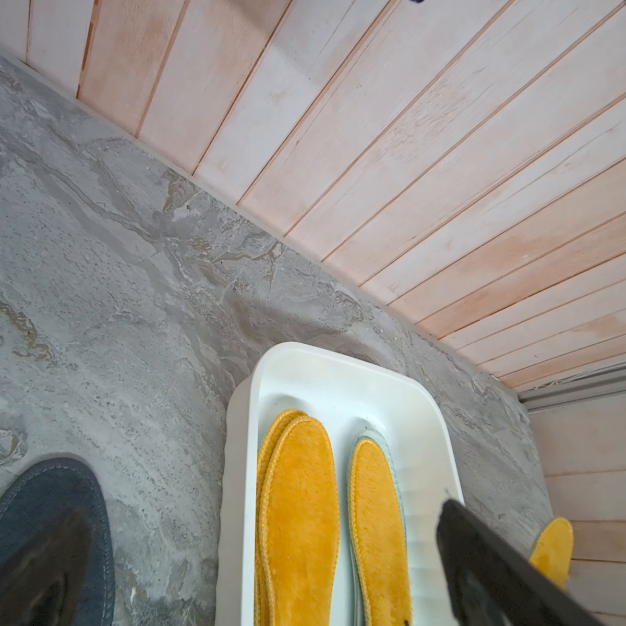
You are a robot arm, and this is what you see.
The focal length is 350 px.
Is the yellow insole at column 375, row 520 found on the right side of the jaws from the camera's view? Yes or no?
yes

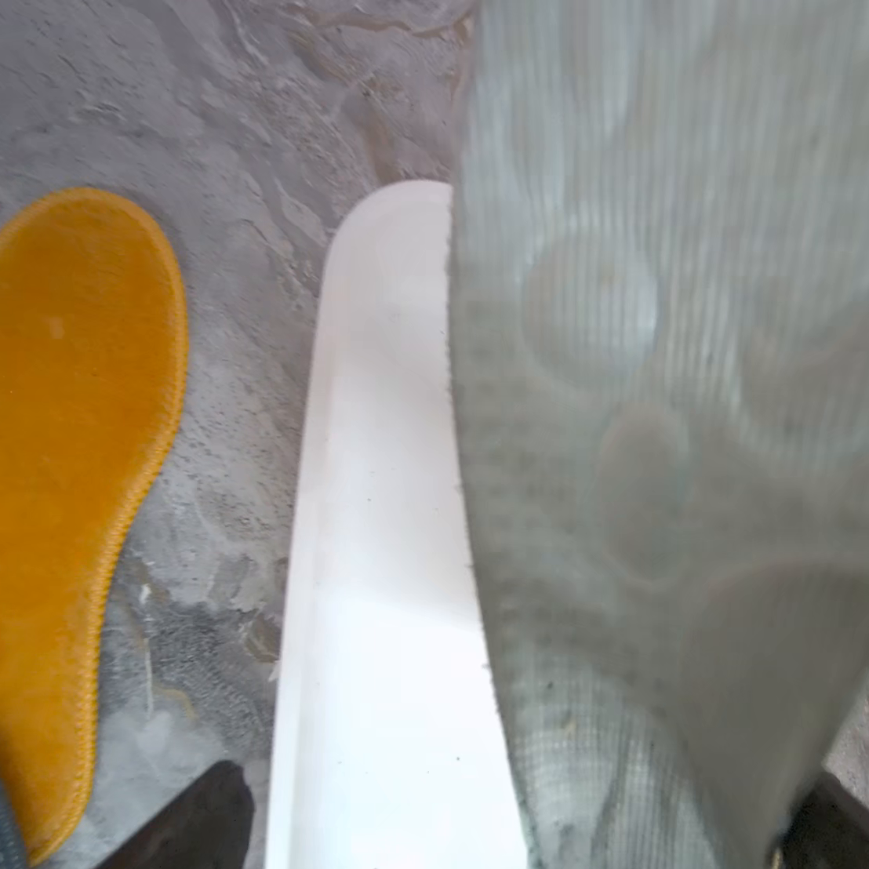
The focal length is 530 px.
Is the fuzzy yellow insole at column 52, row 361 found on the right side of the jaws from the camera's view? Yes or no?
no

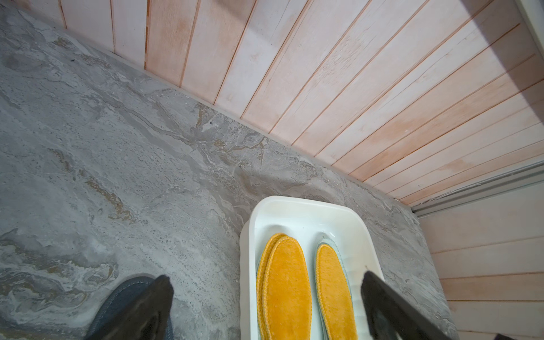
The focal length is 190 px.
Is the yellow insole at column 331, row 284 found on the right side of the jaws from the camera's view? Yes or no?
yes

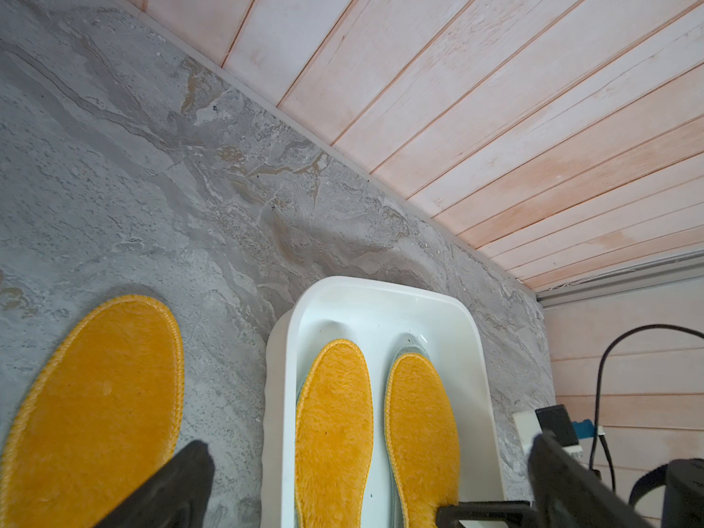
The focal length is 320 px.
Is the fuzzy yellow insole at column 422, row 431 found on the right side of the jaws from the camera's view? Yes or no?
yes

